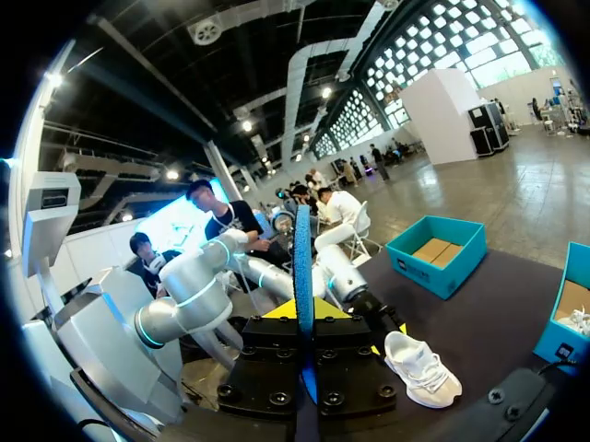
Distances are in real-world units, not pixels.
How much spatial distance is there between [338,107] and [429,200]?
6.01 meters

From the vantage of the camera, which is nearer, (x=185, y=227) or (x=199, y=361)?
(x=185, y=227)

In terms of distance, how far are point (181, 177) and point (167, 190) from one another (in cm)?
67.2

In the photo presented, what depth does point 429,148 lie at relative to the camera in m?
4.93

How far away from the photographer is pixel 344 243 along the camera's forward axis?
2.40 metres

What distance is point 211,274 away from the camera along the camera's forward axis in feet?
1.39

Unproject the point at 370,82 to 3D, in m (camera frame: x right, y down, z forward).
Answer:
(2.422, -5.634, 5.763)

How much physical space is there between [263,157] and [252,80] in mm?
3250

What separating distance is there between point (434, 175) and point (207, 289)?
550.7cm

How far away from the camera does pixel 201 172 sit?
6.19 m

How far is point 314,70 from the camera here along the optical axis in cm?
459.0

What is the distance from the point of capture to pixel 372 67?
509.9cm

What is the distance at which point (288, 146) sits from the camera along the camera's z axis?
691.4cm

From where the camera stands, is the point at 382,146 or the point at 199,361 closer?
the point at 199,361

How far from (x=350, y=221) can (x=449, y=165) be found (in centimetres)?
445.0

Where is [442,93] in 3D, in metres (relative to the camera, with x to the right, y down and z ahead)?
(3.590, -3.571, 3.329)

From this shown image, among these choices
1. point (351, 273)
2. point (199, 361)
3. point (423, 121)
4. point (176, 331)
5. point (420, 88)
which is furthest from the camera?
point (423, 121)

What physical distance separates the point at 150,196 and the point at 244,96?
14.302ft

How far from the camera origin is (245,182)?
7060 millimetres

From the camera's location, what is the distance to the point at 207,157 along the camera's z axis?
17.999 feet

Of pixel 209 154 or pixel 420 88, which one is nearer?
pixel 420 88

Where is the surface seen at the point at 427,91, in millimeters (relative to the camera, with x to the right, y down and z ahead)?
(3356, -3803, 3696)

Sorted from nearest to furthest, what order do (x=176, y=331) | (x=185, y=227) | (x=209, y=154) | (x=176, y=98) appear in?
(x=176, y=331) < (x=185, y=227) < (x=176, y=98) < (x=209, y=154)
